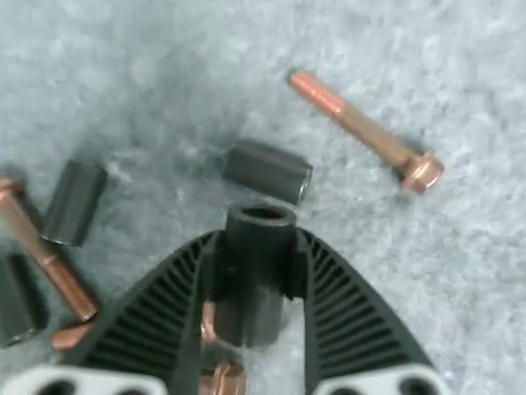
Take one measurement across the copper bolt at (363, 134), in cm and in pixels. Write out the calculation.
Actual size ≈ 7.2 cm
Endpoints: (291, 86), (435, 182)
Apparent size = √((435 - 291)² + (182 - 86)²) = 173 px
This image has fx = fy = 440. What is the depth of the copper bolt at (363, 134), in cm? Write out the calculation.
Depth = focal length · actual size / apparent size = 440 · 7.2 / 173 = 18.3 cm
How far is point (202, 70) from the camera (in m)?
0.202
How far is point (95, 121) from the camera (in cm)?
20.2
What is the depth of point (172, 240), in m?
0.188
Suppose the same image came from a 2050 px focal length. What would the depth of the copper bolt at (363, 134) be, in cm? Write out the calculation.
Depth = focal length · actual size / apparent size = 2050 · 7.2 / 173 = 85.3 cm
